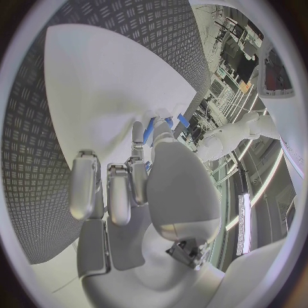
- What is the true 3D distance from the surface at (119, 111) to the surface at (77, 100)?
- ~2 inches.
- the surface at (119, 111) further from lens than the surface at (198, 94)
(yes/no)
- No.
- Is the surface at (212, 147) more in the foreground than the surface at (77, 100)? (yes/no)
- No.
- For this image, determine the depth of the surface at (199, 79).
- ~9 inches.
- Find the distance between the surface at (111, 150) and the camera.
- ~5 inches.
